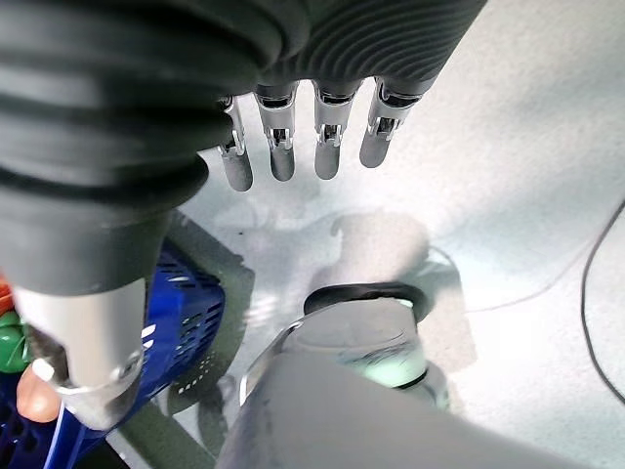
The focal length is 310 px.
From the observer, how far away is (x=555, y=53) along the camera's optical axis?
19.78 inches

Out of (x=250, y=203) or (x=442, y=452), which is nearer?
(x=442, y=452)

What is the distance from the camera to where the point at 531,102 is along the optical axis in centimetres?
51.0

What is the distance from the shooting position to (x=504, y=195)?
520 mm

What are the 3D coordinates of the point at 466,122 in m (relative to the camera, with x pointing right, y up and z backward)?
(0.290, 0.216, -0.530)

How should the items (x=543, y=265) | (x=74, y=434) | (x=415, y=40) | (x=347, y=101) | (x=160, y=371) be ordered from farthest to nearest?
(x=543, y=265) → (x=160, y=371) → (x=74, y=434) → (x=347, y=101) → (x=415, y=40)

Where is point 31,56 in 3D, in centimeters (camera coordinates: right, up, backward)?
(-3.0, 2.2, -3.6)

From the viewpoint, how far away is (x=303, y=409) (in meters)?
0.119

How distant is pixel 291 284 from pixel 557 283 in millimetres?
444

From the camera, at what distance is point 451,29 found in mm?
76

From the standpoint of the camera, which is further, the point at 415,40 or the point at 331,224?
the point at 331,224

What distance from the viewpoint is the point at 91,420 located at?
0.073 metres

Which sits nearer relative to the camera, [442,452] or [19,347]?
[442,452]

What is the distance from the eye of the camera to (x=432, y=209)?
0.542 metres

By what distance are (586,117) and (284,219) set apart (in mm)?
521

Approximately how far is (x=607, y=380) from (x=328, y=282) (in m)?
0.473

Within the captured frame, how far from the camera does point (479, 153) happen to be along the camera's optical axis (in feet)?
1.731

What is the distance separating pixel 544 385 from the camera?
0.519m

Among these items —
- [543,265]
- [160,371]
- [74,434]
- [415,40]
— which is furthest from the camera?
[543,265]

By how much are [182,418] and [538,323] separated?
68.7 centimetres

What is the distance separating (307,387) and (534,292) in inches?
21.20

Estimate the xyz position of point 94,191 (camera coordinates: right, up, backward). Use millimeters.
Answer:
(-30, 9, -47)

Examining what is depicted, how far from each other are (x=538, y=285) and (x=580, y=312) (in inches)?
2.90
